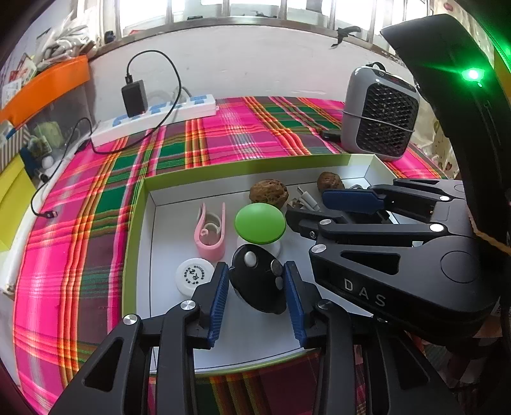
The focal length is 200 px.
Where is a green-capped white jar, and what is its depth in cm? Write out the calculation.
Position in the image: (259, 223)
Edges: (234, 219), (283, 234)
Size in pixels = √((283 − 234)² + (234 − 219)²) = 51 px
True size ≈ 3.2 cm
Distance = focal length × true size ÷ size in pixels = 200 × 3.2 ÷ 51 = 12.5 cm
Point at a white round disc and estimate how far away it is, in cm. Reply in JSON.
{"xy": [194, 275], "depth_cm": 11.1}
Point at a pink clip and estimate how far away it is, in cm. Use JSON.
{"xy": [211, 233], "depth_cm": 13.7}
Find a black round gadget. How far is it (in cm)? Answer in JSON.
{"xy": [258, 284], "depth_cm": 10.5}
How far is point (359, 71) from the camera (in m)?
0.17
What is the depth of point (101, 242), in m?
0.14
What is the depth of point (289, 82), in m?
0.43
